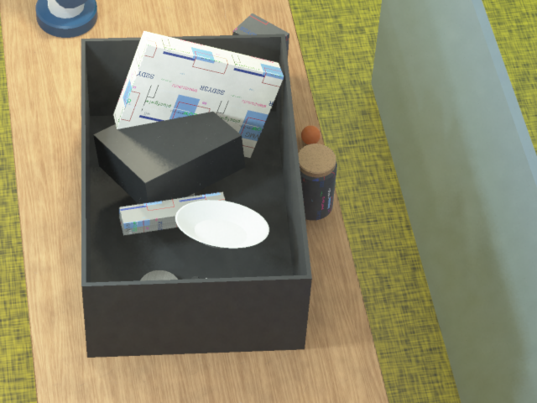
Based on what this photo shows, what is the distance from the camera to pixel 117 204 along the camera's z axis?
3.260 metres

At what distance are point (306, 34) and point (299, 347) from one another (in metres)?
1.590

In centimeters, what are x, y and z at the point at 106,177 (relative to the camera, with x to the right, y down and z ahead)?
(-32.3, -4.8, 330.3)

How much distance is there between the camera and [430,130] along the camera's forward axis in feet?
12.376

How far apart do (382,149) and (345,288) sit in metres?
1.118

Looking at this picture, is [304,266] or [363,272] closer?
[304,266]

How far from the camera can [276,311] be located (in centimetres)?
296.5

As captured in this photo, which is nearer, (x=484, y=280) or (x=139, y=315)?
(x=139, y=315)

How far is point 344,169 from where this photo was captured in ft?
13.713

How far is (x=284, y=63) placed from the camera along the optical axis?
3.221 m

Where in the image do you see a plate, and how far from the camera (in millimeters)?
(221, 224), 3056 millimeters

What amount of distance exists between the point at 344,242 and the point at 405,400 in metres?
0.662

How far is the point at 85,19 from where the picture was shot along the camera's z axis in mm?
3535

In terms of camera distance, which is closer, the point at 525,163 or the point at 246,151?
the point at 525,163

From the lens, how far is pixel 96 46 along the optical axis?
3250 millimetres

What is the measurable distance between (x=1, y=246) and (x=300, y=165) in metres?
1.098

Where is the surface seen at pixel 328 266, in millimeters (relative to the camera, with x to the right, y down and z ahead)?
(115, 125, 3189)

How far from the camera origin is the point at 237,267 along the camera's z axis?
3.175 m
